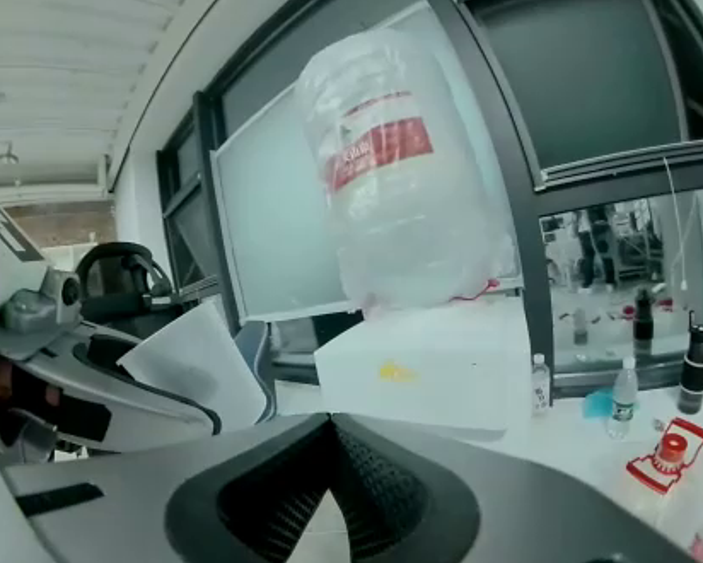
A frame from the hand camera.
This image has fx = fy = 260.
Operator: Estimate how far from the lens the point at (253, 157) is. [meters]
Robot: It's 1.434 meters away.
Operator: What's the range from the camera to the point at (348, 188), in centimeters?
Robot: Estimated at 35.4 centimeters.
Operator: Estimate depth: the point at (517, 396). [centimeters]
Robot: About 23.2 centimeters from the camera.
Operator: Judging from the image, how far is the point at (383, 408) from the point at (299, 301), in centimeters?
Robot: The distance is about 112.5 centimeters.
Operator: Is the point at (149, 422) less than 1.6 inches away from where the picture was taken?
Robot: Nope.
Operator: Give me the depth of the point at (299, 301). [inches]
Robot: Estimated at 55.0 inches.
